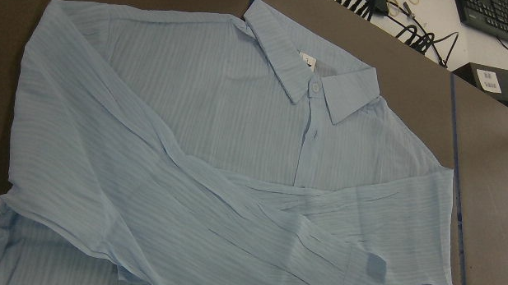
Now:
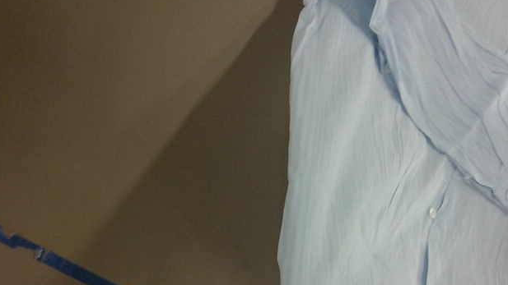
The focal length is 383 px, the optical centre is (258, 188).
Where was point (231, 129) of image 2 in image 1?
out of view
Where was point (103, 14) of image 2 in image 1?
out of view
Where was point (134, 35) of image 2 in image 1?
out of view
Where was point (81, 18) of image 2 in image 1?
out of view
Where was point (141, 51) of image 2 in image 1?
out of view
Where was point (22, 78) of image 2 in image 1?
out of view
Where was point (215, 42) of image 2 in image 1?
out of view
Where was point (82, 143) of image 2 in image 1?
out of view
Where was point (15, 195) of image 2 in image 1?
out of view
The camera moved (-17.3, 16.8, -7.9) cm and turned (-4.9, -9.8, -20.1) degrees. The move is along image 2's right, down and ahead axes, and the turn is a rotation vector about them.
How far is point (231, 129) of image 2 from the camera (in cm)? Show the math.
In image 1: out of view, so can't triangulate
Depth by eye ≈ 32.7 cm
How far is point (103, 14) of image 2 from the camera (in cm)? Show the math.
In image 1: out of view, so can't triangulate
Depth by eye ≈ 29.8 cm
